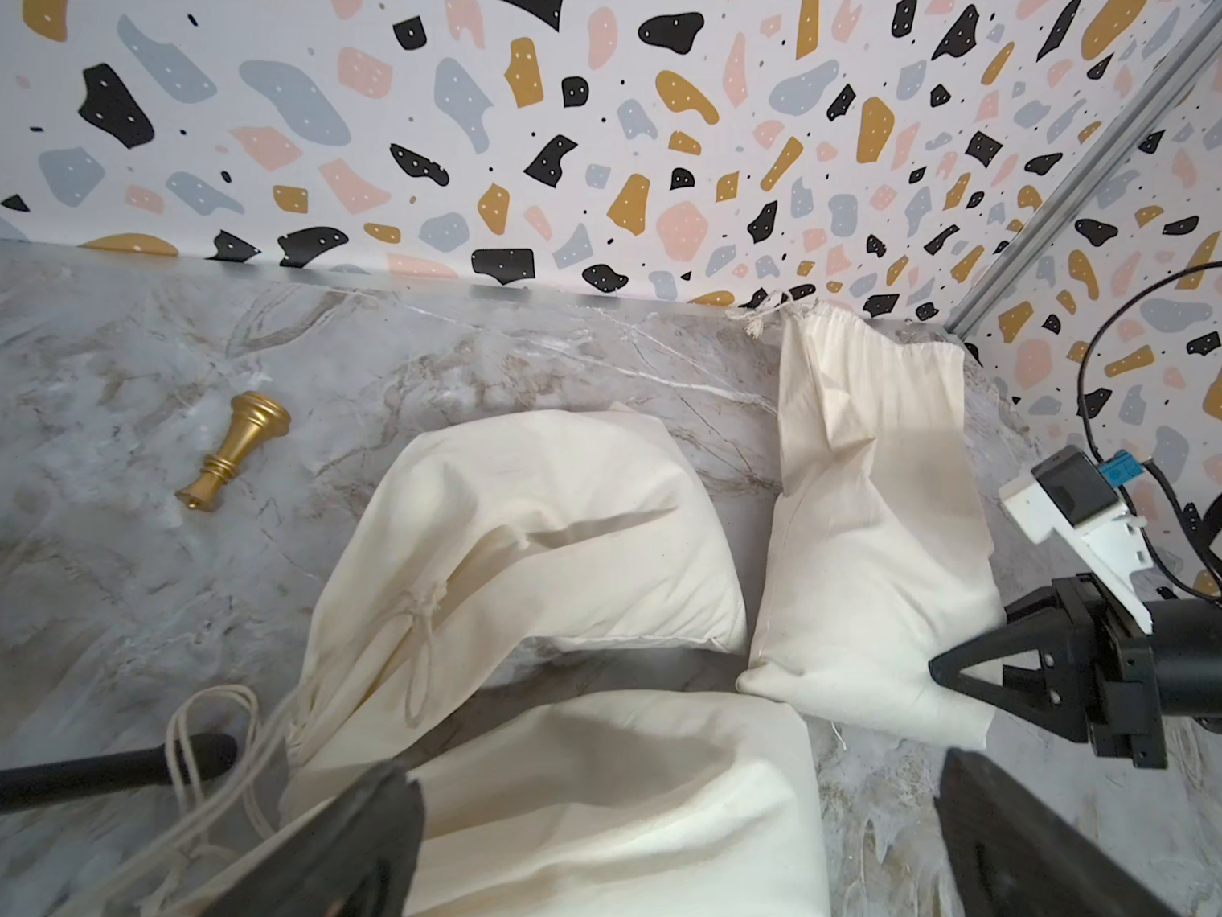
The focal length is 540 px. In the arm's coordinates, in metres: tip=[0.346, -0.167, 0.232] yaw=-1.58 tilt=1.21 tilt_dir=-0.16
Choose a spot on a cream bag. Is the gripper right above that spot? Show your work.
Cream bag: at (541, 524)
Where the gripper would land: (558, 869)
Offset right in the picture ≈ -0.024 m
Offset up in the picture ≈ 0.134 m
Picture right, in the arm's axes = (cos(yaw), sin(yaw)) = (cos(-1.58), sin(-1.58)) = (-0.009, -1.000)
Picture up, in the arm's axes = (-sin(yaw), cos(yaw)) = (1.000, -0.009)
Move = offset right · picture right + offset up · picture up = -0.024 · (-0.009, -1.000) + 0.134 · (1.000, -0.009) = (0.134, 0.023) m
Target = tip + move = (0.346, -0.167) + (0.134, 0.023) = (0.480, -0.144) m
Distance to move = √(0.134² + 0.023²) = 0.136 m
Lined up (within 0.02 m)? 0.136 ≥ 0.02, so no
